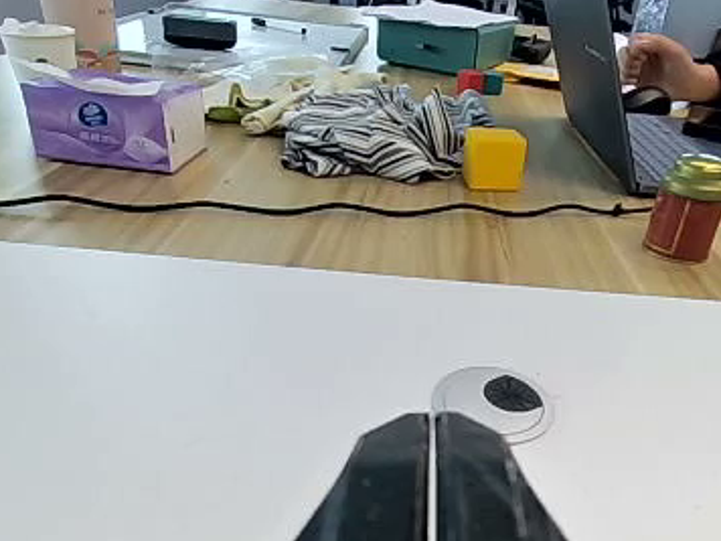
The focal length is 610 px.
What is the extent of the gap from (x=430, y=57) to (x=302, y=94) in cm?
46.1

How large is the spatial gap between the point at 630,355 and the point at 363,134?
39.2 centimetres

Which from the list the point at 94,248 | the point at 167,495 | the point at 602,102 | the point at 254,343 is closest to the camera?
the point at 167,495

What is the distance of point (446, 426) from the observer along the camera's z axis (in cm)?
8.1

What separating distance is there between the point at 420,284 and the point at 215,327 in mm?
131

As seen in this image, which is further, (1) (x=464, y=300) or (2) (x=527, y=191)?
(2) (x=527, y=191)

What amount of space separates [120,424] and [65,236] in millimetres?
241

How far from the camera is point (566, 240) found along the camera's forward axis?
0.509 metres

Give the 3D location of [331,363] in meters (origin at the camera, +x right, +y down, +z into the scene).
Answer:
(-0.015, 0.049, 0.318)

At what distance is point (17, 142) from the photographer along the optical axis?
2.101 ft

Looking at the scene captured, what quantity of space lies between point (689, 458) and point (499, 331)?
125 mm

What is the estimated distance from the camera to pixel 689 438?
0.272 metres

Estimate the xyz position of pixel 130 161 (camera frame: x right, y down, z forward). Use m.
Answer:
(-0.202, -0.093, 0.591)

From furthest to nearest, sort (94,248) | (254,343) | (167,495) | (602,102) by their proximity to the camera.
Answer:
1. (602,102)
2. (94,248)
3. (254,343)
4. (167,495)

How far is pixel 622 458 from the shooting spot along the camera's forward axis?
260mm

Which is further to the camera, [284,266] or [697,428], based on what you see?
[284,266]

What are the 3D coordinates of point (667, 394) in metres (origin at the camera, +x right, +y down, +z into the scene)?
(0.161, 0.064, 0.303)

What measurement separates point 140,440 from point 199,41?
931 millimetres

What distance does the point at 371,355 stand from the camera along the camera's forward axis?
1.071 feet

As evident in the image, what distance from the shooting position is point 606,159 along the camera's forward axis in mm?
670

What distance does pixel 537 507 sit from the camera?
0.067m

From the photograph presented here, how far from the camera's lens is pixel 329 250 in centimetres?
47.5

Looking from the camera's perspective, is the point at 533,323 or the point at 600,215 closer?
the point at 533,323
